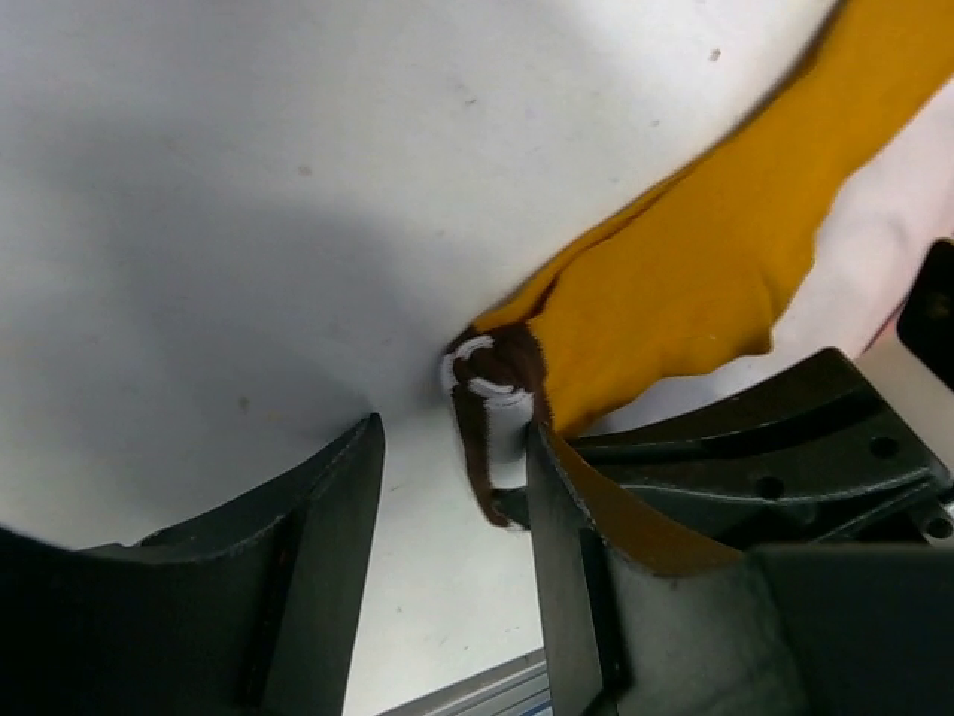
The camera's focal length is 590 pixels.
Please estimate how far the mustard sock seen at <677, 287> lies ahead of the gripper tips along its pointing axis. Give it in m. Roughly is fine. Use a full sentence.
The forward offset of the mustard sock seen at <677, 287> from the gripper's fingertips along the approach axis is 0.06 m.
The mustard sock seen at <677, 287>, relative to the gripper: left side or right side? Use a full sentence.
Relative to the end effector, the mustard sock seen at <677, 287> falls on the right.
